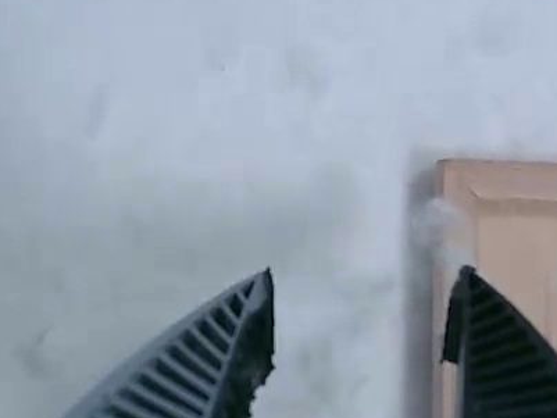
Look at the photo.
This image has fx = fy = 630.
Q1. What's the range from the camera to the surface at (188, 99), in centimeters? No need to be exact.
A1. The surface at (188, 99) sits about 16 cm away.

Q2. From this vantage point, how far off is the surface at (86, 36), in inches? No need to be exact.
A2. Close to 6 in.

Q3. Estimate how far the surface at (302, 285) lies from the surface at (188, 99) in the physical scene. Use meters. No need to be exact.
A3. ~0.06 m

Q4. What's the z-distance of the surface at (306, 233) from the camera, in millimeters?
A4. Looks like 158 mm.

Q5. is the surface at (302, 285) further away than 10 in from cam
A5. No.

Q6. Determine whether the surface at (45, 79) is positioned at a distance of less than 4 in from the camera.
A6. No.

